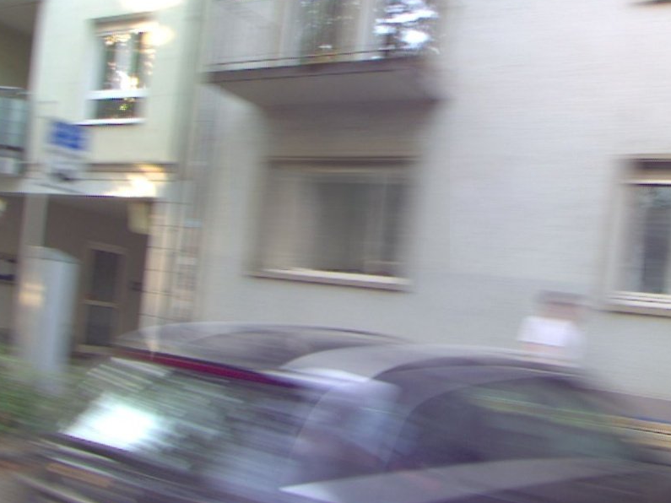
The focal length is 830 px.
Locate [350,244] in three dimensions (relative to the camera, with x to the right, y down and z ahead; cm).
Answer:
(28, -10, 1430)

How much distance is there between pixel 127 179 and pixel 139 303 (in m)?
6.47

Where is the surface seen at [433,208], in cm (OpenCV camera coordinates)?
(116, -48, 981)

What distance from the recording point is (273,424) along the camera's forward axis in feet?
8.66

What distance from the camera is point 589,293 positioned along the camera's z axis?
852 centimetres

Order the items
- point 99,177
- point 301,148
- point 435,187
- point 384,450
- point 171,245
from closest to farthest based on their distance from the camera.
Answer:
point 384,450 < point 435,187 < point 301,148 < point 171,245 < point 99,177

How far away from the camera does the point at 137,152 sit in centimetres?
1303

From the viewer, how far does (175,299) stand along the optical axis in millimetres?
12134

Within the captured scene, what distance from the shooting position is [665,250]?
13.4 m

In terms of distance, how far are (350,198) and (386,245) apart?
142cm

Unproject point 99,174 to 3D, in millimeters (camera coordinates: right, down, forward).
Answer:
(-3582, -1094, 13438)

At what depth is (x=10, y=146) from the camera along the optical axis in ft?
47.5

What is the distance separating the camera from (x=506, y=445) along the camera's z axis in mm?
3654

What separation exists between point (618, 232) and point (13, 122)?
33.7ft

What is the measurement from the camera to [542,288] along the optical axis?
884 centimetres

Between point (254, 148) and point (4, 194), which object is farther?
point (4, 194)

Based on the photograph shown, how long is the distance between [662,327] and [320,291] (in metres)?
4.32

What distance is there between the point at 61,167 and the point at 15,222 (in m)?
7.42

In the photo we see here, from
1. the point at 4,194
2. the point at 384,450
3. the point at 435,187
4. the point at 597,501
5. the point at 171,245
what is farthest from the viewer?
the point at 4,194

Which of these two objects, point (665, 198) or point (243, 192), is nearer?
point (243, 192)

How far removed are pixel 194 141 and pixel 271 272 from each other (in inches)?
89.9

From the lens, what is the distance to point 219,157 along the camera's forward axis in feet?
39.4

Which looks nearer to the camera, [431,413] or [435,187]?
[431,413]
